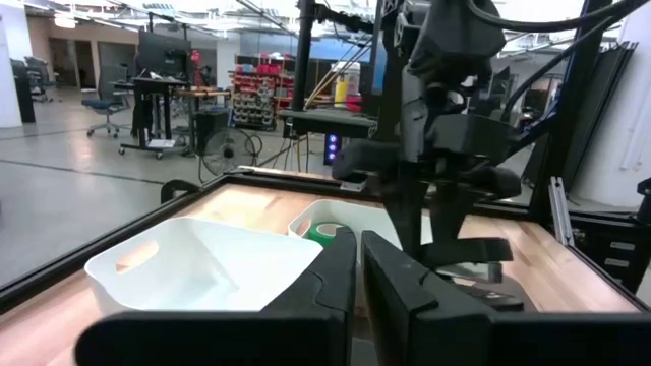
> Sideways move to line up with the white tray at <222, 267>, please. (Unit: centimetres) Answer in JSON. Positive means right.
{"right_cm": -14.1}
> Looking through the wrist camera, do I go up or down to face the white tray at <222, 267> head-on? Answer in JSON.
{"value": "down"}
